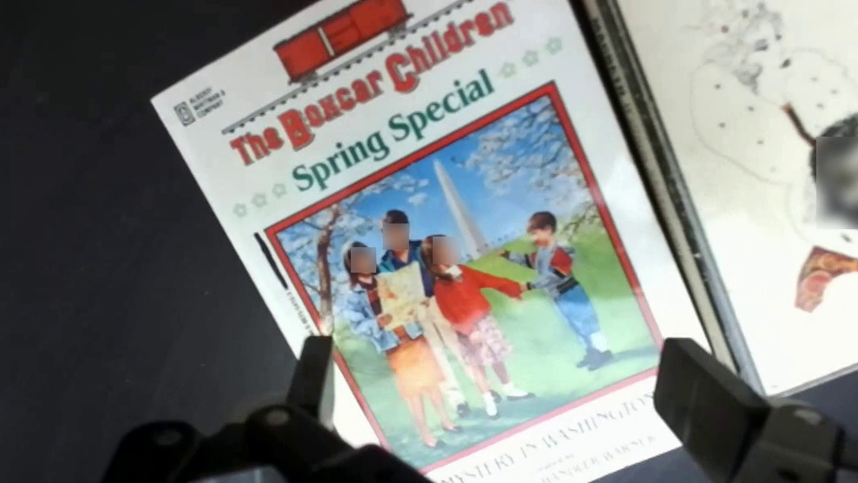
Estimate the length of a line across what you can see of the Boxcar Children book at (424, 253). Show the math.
Real size ≈ 13.9 cm
Edges: (274, 315), (635, 168)
Size in the image = √((635 - 274)² + (315 - 168)²) = 390 px
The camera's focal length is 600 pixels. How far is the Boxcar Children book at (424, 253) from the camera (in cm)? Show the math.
Depth = focal length · real size / size in the image = 600 · 13.9 / 390 = 21.4 cm
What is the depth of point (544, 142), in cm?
20.7
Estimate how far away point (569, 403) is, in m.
0.23
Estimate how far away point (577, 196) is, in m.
0.21
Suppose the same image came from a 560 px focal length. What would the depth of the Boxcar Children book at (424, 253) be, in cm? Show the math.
Depth = focal length · real size / size in the image = 560 · 13.9 / 390 = 20.0 cm
